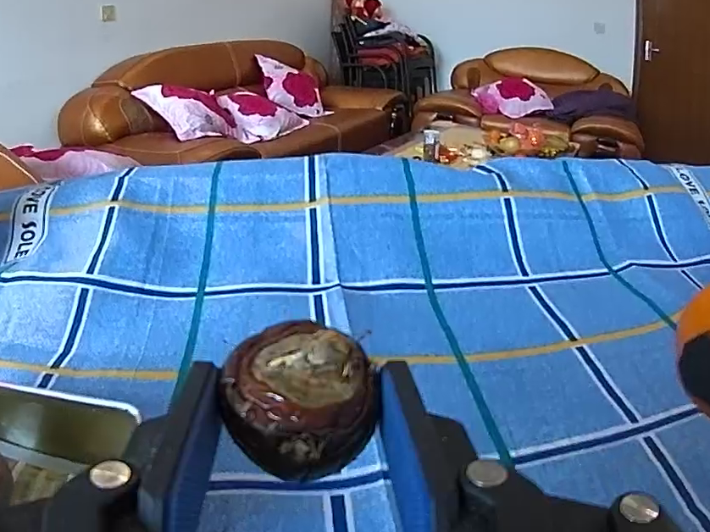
depth check: moving the blue plaid cloth at x=399, y=260 to the dark brown wrinkled fruit at x=298, y=401, does it go closer to the camera or farther from it? -> closer
Does the dark brown wrinkled fruit at x=298, y=401 exceed the width that fits between gripper fingers opened to 50 millimeters? -> No.
To end up at the dark brown wrinkled fruit at x=298, y=401, should the metal tin at x=18, y=409 be nudged left or right? -> right
I need the metal tin at x=18, y=409 at the blue plaid cloth at x=399, y=260. Do I move it left or right in the picture? -> right
In image coordinates, must the dark brown wrinkled fruit at x=298, y=401 move up or down to reach the blue plaid cloth at x=399, y=260? -> up
Assuming the metal tin at x=18, y=409 stays put, should the blue plaid cloth at x=399, y=260 be carried down or up in the picture to reach it? -> down
Looking at the dark brown wrinkled fruit at x=298, y=401, would the metal tin at x=18, y=409 have to come closer to the camera or go farther from it to end up there? -> closer
